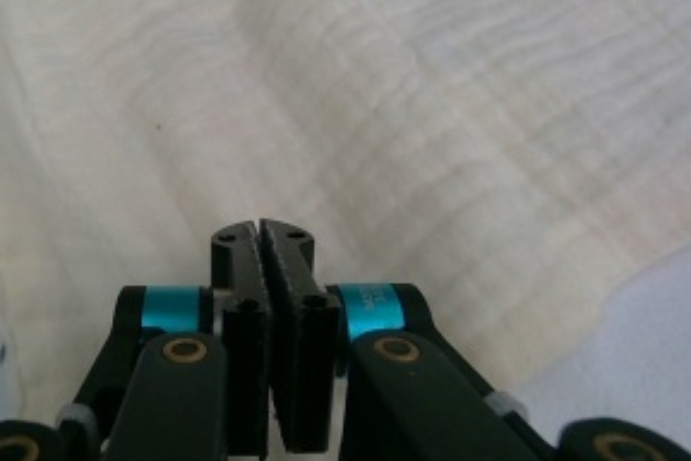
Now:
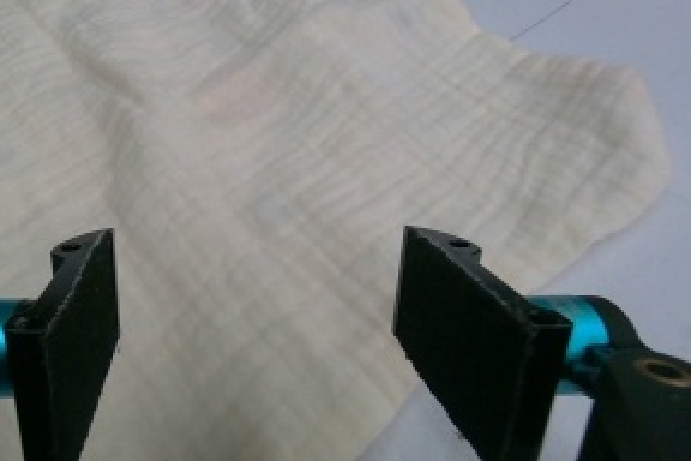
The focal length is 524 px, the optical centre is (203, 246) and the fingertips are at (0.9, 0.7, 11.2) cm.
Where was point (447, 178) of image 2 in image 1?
[671, 45]
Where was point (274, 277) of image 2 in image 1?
[442, 130]
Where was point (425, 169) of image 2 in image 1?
[643, 30]
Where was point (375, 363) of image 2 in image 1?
[572, 252]
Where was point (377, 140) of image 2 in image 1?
out of view
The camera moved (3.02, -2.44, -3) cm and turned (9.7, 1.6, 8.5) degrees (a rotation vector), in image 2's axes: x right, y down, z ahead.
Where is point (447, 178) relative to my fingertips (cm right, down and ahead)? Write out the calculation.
Match in image 1: (671, 45)
Lens distortion: small
Corrected for the turn = (671, 45) rotated by (-9.7, -1.6, -8.5) degrees = (594, 85)
Shift in x = 594 - 447 = 147 px
Pixels from centre = 594 - 203 = 391 px
Depth = (focal length * move right - pixels from centre * move ahead) / shift = (524 * 3.02 - 391 * (-3)) / 147 = (1582.48 - (-1173)) / 147 = 2755.48 / 147 = 18.7 cm
Right of the camera = (x - centre x) * depth / focal length = (447 - 203) * 18.7 / 524 = 8.7 cm
Down from the camera = (y - centre y) * depth / focal length = (178 - 246) * 18.7 / 524 = -2.4 cm
From the fingertips = (right, down, depth) - fingertips = (8.7, -2.4, 18.7) - (0.9, 0.7, 11.2) = (7.8, -3.1, 7.5) cm
Between the fingers? no
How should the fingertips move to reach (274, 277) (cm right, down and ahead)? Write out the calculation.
Match in image 1: (442, 130)
Lens distortion: small
Corrected for the turn = (442, 130) rotated by (-9.7, -1.6, -8.5) degrees = (406, 190)
Shift in x = 406 - 274 = 132 px
Pixels from centre = 406 - 203 = 203 px
Depth = (focal length * move right - pixels from centre * move ahead) / shift = (524 * 3.02 - 203 * (-3)) / 132 = (1582.48 - (-609)) / 132 = 2191.48 / 132 = 16.6 cm
Right of the camera = (x - centre x) * depth / focal length = (274 - 203) * 16.6 / 524 = 2.2 cm
Down from the camera = (y - centre y) * depth / focal length = (277 - 246) * 16.6 / 524 = 1.0 cm
From the fingertips = (right, down, depth) - fingertips = (2.2, 1.0, 16.6) - (0.9, 0.7, 11.2) = (1.3, 0.3, 5.4) cm
Between the fingers? no
